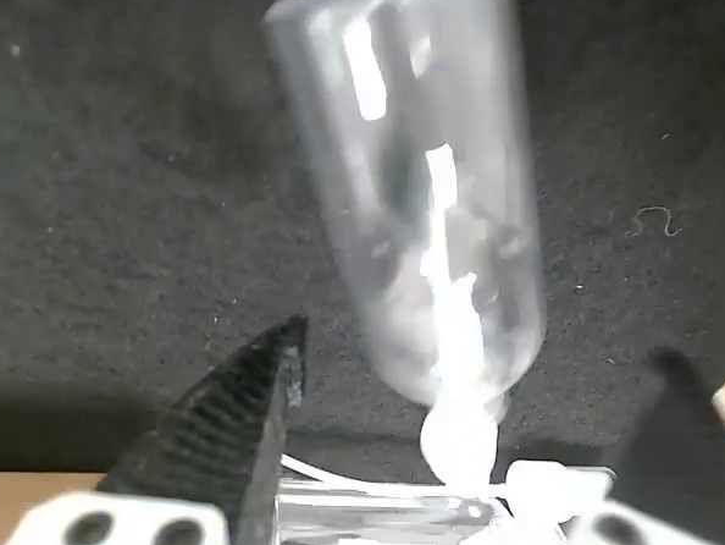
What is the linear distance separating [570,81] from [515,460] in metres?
0.15

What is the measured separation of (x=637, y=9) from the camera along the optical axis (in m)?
0.12

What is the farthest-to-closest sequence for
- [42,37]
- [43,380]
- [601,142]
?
[43,380] → [601,142] → [42,37]

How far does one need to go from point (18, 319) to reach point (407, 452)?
0.14 metres

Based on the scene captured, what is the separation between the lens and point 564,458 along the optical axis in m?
0.23

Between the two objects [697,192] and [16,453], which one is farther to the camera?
[16,453]

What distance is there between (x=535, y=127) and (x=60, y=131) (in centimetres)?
11.3

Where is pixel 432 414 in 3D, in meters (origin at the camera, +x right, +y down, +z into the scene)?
(0.025, 0.050, 0.197)

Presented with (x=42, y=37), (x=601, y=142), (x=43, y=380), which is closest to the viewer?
(x=42, y=37)

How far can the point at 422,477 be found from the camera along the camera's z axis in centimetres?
22.0

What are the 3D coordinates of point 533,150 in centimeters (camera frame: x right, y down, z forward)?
(4.4, -3.1, 14.2)

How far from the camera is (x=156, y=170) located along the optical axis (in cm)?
13.4

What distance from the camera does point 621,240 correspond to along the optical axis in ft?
0.53

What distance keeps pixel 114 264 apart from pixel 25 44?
0.06 m

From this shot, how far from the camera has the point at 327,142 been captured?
0.433 ft

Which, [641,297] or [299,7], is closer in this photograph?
[299,7]

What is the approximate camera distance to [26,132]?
4.95 inches

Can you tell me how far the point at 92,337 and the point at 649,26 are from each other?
0.548 ft

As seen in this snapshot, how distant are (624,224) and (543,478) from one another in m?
0.10

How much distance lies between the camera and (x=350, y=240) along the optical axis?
5.82 inches

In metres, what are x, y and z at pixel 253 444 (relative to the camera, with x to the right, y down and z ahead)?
(-0.018, 0.029, 0.094)

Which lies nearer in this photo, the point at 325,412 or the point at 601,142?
the point at 601,142

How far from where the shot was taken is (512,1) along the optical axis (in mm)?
120
